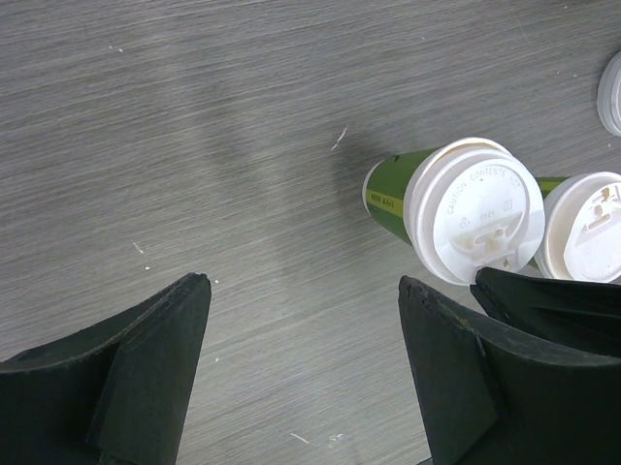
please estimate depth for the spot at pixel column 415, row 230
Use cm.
23.3 cm
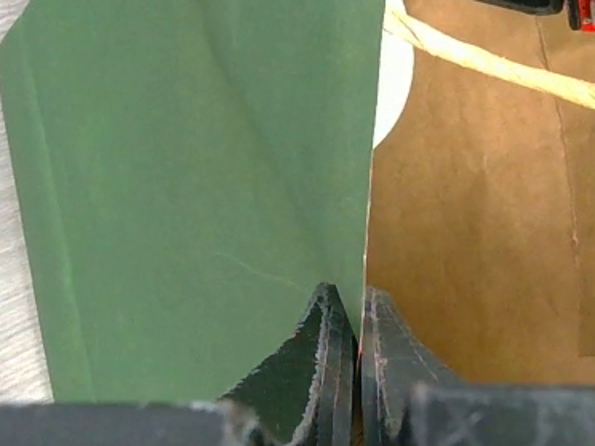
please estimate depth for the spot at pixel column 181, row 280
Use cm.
21.8 cm
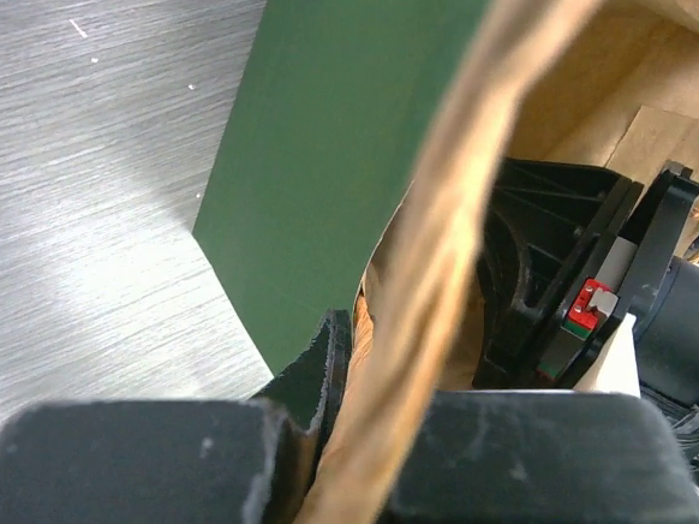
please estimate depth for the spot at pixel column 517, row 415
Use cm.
3.3 cm
